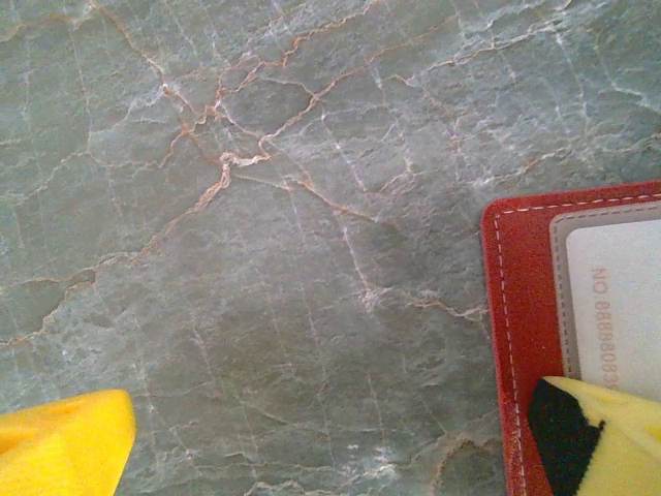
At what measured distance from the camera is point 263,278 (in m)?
0.11

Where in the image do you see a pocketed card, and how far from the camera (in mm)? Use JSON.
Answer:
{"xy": [620, 300], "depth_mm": 88}

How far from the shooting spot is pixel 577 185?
0.308ft

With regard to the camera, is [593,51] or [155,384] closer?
[593,51]

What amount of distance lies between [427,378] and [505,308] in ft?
0.09

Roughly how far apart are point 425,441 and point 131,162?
11.3 cm

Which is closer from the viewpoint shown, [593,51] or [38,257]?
[593,51]

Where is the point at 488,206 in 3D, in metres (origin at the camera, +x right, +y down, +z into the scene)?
(0.039, -0.010, 0.098)

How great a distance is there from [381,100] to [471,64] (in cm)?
2.3

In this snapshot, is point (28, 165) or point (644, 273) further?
point (28, 165)

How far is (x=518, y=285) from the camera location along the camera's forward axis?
9.5 centimetres

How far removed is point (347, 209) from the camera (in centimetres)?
10.6

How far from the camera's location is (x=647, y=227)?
0.09 metres

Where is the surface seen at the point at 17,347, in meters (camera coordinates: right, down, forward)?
(-0.100, 0.032, 0.130)

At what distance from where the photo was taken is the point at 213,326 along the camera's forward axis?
4.52 inches

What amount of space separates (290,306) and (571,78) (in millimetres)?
88

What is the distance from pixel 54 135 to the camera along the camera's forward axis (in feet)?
0.41

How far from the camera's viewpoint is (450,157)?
0.10m
